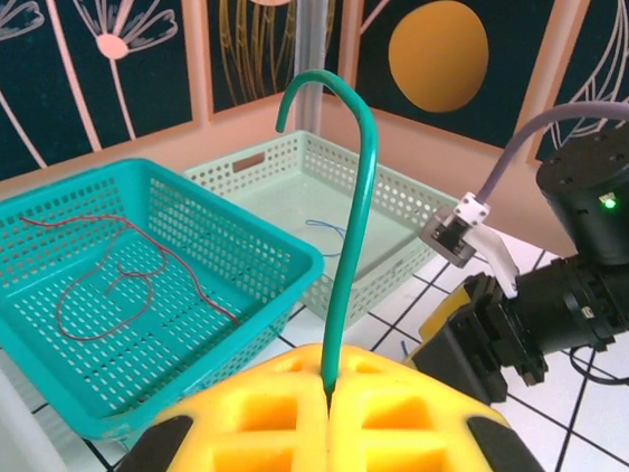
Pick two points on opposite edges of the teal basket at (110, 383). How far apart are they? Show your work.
Actual size ≈ 26.6 cm
Opposite edges: (18, 365), (218, 197)
Apparent size = √((218 − 18)² + (365 − 197)²) = 261 px
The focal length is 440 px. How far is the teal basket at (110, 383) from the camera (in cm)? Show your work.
Depth = focal length × actual size / apparent size = 440 × 26.6 / 261 = 44.8 cm
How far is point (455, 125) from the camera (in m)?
0.76
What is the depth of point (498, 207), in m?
0.76
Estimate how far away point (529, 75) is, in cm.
65.3
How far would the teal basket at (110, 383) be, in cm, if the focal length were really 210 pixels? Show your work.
Depth = focal length × actual size / apparent size = 210 × 26.6 / 261 = 21.4 cm
